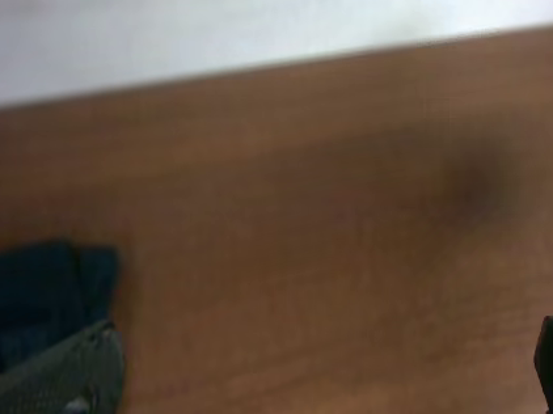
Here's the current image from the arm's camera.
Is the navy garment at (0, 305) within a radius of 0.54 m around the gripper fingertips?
Yes.
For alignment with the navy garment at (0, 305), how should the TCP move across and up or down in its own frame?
Left: 0.283 m, down: 0.174 m.
